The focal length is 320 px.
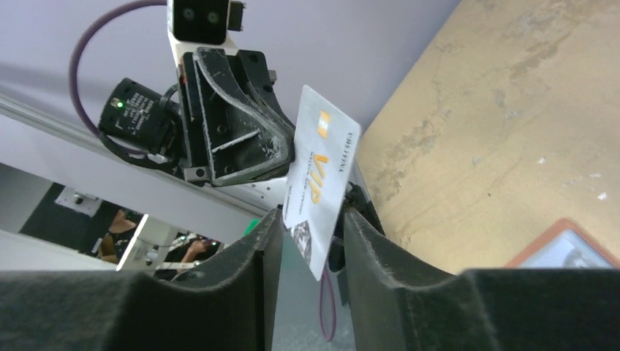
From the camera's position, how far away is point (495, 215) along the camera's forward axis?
0.35 m

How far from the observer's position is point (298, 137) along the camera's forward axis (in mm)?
173

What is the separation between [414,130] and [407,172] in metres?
0.09

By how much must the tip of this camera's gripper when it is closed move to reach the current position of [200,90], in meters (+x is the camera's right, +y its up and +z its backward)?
(-0.081, 0.080, -0.077)

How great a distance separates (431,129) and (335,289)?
324 mm

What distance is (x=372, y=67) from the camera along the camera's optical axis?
0.71 metres

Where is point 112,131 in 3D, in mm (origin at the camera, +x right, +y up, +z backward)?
(-178, 43, -274)

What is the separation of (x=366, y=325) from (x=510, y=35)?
514 mm

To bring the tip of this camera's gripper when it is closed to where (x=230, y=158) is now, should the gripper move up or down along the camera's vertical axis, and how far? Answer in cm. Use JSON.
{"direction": "up", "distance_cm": 3.1}

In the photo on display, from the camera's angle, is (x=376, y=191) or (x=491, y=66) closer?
(x=491, y=66)

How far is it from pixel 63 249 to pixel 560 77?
149.2 centimetres

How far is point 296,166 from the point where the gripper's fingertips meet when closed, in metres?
0.04

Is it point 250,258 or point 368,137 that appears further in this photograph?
point 368,137

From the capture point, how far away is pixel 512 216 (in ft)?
1.10

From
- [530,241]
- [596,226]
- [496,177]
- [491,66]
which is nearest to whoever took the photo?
[596,226]

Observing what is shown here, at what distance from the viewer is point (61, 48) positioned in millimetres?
671

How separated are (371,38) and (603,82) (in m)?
0.46

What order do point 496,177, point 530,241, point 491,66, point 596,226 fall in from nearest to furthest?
point 596,226
point 530,241
point 496,177
point 491,66

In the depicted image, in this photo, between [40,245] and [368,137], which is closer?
[368,137]

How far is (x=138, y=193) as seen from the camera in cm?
97.8

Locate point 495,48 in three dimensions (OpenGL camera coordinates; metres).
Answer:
(0.267, 0.197, -0.468)

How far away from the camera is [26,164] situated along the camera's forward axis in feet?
2.99

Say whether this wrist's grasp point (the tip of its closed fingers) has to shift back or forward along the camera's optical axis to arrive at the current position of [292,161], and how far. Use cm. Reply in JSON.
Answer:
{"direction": "forward", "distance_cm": 3.1}

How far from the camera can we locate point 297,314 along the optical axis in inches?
25.33

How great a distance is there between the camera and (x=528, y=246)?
306 millimetres

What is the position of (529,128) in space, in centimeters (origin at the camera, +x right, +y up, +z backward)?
(24.5, 6.0, -36.0)
